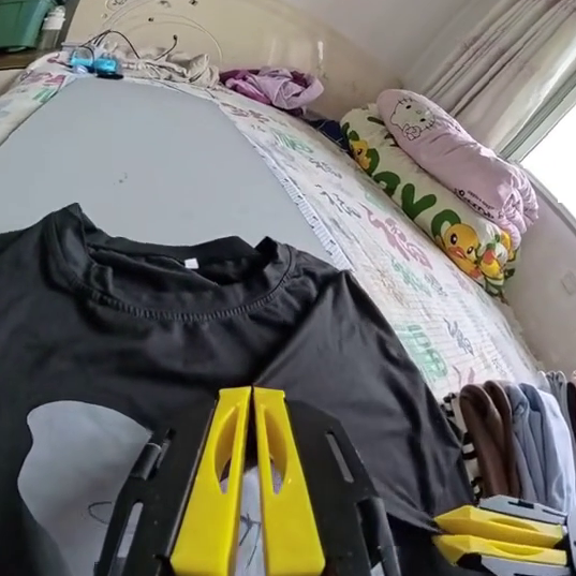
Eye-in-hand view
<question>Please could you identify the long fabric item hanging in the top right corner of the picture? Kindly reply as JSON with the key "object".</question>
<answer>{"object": "curtain"}</answer>
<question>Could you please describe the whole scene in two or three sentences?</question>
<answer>A black T-shirt with a pale grey print lies on a flat grey surface on top of a bed with a patterned cover. Bedding with cartoon designs is piled near a curtained window, and a row of folded clothes sits at the right. Two black and yellow grippers reach into the view from the bottom and the lower right.</answer>
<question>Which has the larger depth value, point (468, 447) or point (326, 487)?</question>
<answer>Point (468, 447).</answer>
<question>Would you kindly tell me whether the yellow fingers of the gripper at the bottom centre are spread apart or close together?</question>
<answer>They are close together, nearly touching at their tips.</answer>
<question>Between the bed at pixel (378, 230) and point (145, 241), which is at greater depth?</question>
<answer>The bed at pixel (378, 230).</answer>
